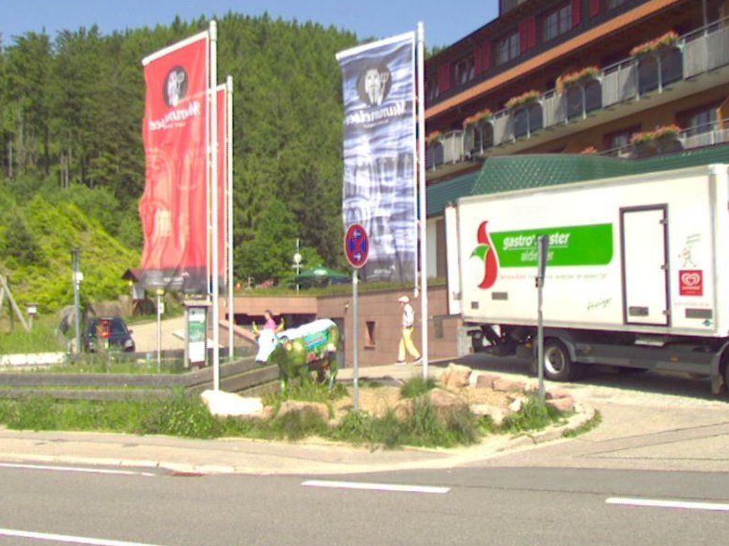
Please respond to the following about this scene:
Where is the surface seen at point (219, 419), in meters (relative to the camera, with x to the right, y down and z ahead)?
(-2.07, 2.01, 12.91)

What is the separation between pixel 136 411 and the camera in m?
13.8

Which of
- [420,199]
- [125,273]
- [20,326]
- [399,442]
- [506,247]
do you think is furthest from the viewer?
[125,273]

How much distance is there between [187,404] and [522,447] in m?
4.79

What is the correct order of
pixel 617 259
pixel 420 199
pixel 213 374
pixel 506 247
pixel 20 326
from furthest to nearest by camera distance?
pixel 20 326 > pixel 506 247 > pixel 617 259 > pixel 420 199 > pixel 213 374

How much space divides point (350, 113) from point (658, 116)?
20506mm

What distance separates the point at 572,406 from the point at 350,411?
3.23 meters

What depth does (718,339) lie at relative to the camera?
15930mm

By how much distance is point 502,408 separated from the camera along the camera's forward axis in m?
13.5

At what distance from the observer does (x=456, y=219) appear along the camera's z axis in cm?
2011

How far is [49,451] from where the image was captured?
11.9 m

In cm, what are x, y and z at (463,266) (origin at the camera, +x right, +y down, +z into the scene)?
(208, -12, 2028)

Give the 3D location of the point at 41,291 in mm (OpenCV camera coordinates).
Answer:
(-15843, 856, 44163)

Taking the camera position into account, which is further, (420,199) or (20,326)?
(20,326)

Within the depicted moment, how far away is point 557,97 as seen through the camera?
36.0m

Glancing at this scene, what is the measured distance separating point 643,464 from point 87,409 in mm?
8189

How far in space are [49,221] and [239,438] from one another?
45446mm

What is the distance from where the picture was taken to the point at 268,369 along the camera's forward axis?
17.1m

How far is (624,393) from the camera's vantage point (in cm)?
1648

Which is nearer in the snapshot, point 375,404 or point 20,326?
point 375,404

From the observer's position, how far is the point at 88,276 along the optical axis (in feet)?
157

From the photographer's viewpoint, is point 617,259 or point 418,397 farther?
point 617,259

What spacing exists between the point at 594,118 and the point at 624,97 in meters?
2.89
